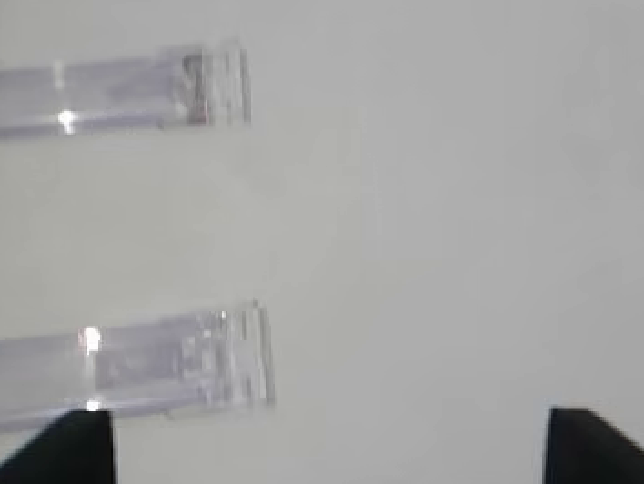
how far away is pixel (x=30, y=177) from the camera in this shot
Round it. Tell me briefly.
About 36cm.
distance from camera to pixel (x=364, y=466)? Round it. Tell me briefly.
It's 30cm away.
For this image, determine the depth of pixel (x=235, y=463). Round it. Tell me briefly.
30cm from the camera.
